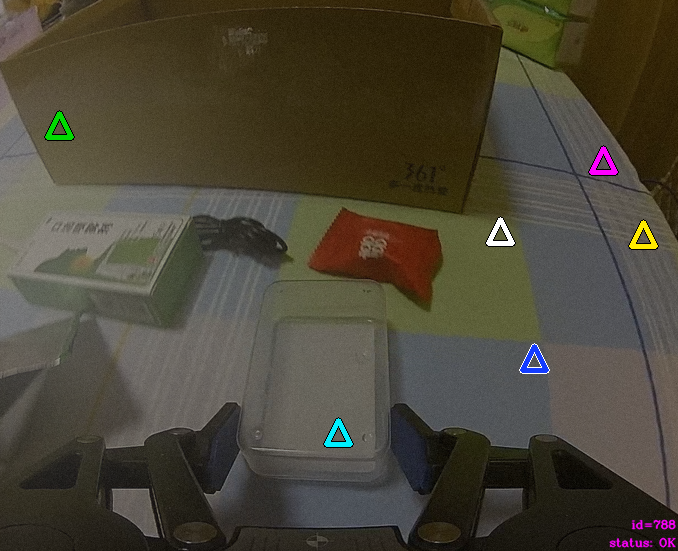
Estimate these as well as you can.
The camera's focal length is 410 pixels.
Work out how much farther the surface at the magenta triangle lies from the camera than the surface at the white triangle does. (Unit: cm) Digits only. 7.1
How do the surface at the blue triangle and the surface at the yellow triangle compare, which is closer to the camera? surface at the blue triangle
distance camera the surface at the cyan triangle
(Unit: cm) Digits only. 13.0
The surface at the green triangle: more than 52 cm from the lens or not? no
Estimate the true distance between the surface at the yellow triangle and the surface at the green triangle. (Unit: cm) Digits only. 44.2
